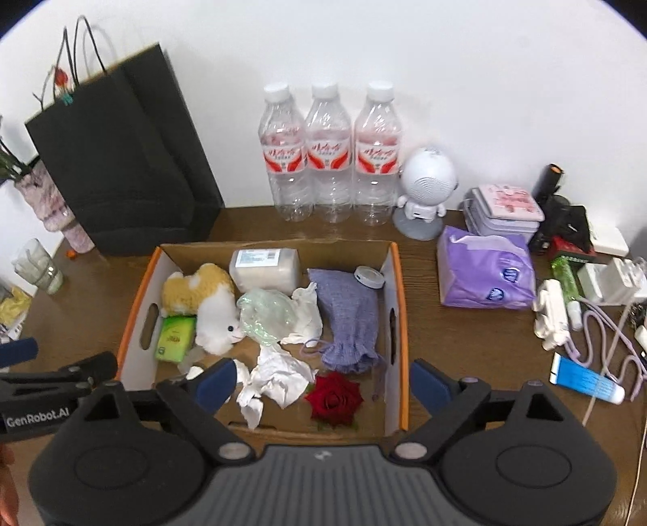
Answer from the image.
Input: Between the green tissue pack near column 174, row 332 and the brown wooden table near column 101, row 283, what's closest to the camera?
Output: The green tissue pack.
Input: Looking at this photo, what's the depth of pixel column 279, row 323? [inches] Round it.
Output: Around 13 in.
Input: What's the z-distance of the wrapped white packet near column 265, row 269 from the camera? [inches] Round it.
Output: Around 14 in.
